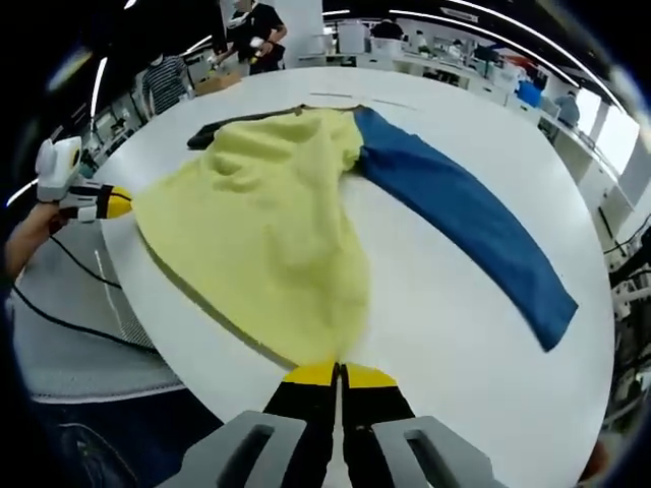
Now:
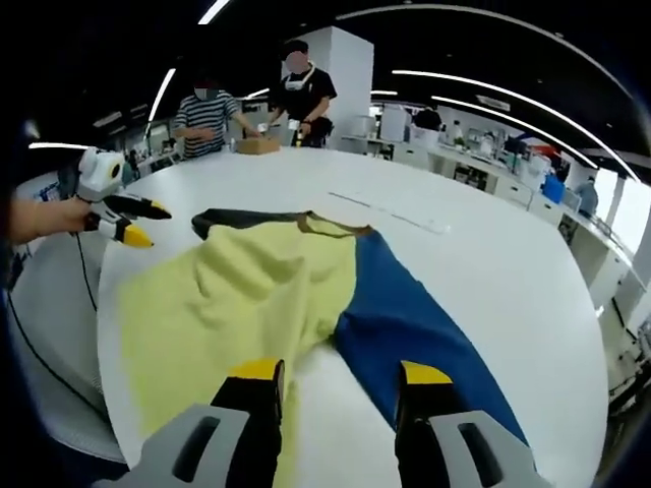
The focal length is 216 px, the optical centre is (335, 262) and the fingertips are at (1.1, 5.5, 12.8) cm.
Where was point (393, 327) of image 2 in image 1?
[406, 157]
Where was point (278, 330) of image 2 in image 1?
[314, 168]
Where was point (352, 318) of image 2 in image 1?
[371, 150]
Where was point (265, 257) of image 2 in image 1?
[283, 128]
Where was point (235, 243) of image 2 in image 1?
[249, 129]
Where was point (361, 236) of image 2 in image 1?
[356, 111]
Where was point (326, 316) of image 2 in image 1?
[350, 147]
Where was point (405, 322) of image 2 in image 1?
[413, 154]
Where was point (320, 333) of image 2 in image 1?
[348, 161]
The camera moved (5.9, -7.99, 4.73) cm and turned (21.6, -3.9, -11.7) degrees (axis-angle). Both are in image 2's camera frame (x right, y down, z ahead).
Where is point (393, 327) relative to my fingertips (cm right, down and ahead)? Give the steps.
Same point in image 1: (406, 157)
Lens distortion: too large to triangulate
Depth by eye ≈ 19.9 cm
Right of the camera ≈ 5.6 cm
Down from the camera ≈ 6.4 cm
Offset = (right, down, depth) - fingertips = (5.6, 6.4, 19.9) - (1.1, 5.5, 12.8) = (4.5, 0.9, 7.1) cm
Between the fingers? no
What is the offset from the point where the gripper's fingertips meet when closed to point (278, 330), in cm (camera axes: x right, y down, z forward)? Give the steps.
Same point in image 1: (314, 168)
Lens distortion: too large to triangulate
Depth by eye ≈ 19.2 cm
Right of the camera ≈ -5.4 cm
Down from the camera ≈ 6.5 cm
Offset = (right, down, depth) - fingertips = (-5.4, 6.5, 19.2) - (1.1, 5.5, 12.8) = (-6.5, 1.0, 6.4) cm
Between the fingers? no
